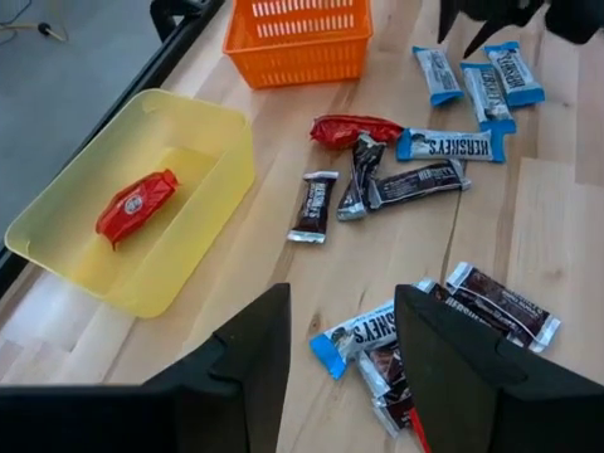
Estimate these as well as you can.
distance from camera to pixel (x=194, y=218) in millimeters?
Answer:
315
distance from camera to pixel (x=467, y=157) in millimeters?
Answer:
360
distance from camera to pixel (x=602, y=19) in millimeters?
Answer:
293
